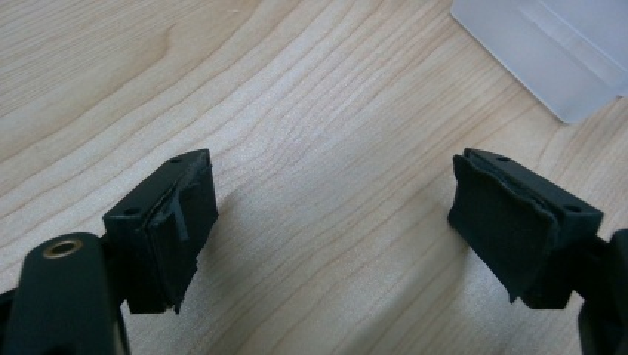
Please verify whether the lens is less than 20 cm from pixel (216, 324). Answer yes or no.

Yes

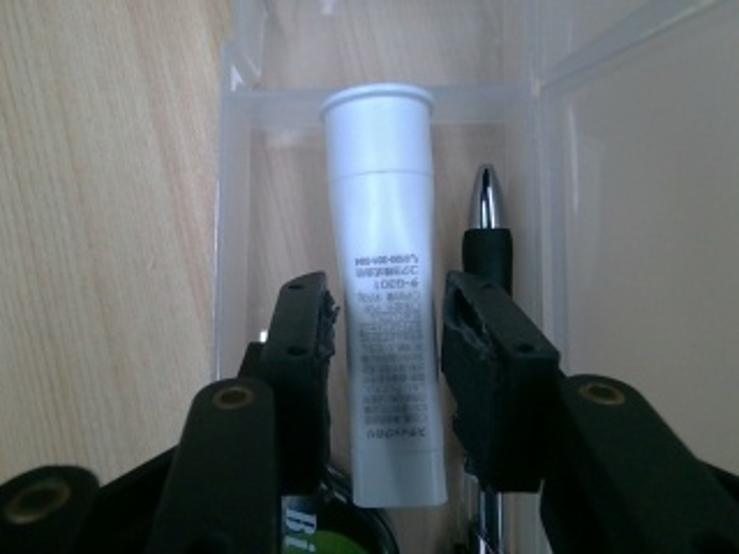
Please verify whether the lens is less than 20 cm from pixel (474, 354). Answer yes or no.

Yes

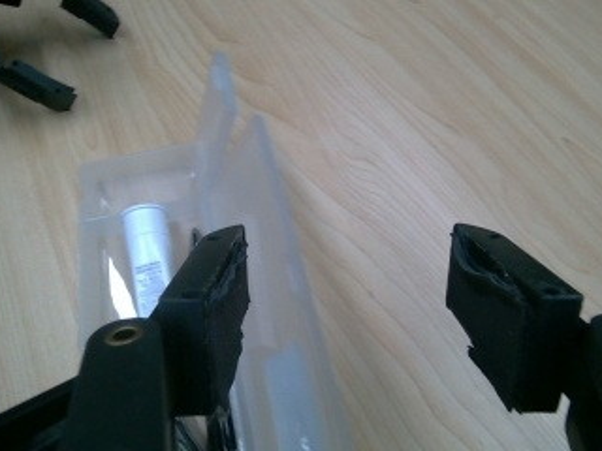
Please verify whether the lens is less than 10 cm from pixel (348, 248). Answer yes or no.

No

